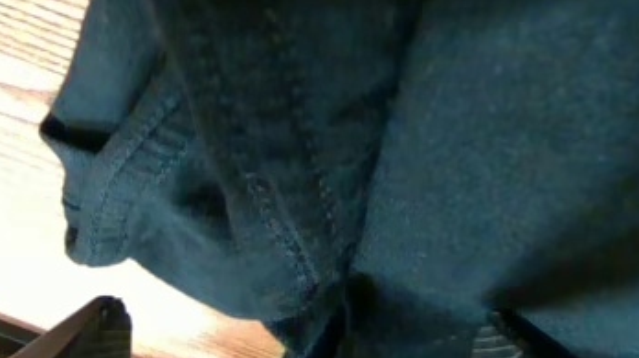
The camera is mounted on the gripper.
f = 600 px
1. What side-to-side motion aligns the claw with the dark cloth located at column 478, row 81? A rough figure will do.
26 mm right
2. how far do the fingers have to go forward to get to the dark cloth located at column 478, row 81
A rough figure will do.
about 10 mm
3. For pointing straight at the dark cloth located at column 478, row 81, is the needed shift up or down in the camera frame?
up
